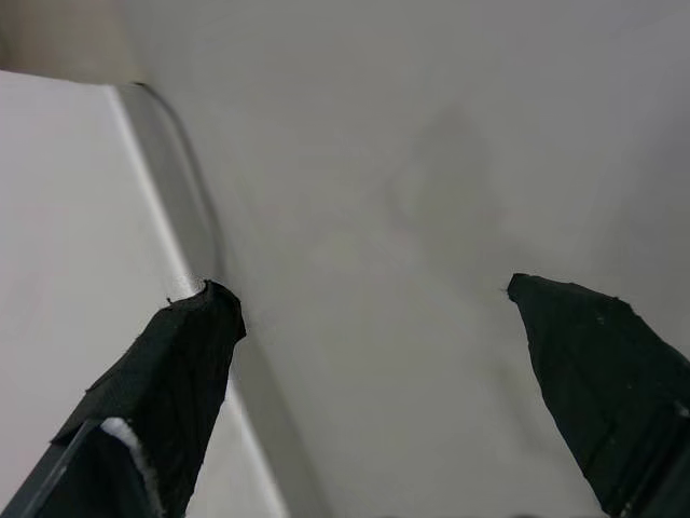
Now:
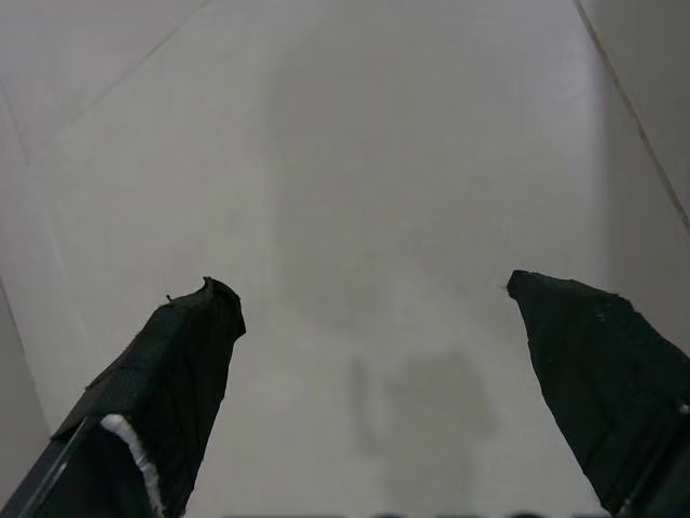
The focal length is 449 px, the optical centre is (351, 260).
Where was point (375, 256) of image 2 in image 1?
out of view
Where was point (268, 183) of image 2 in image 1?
hidden
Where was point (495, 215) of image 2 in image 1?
out of view
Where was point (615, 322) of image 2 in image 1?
on the gripper
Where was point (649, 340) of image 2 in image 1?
on the gripper
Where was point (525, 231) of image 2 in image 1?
out of view
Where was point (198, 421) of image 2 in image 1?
on the gripper
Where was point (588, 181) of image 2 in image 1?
out of view
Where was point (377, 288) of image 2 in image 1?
out of view
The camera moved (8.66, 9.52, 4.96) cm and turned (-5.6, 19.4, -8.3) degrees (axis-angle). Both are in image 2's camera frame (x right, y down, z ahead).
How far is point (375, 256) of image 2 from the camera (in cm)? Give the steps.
Match in image 1: out of view, so can't triangulate
Depth by eye ≈ 29.9 cm
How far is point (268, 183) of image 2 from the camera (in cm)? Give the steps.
Match in image 1: hidden, so can't triangulate
Depth by eye ≈ 33.3 cm
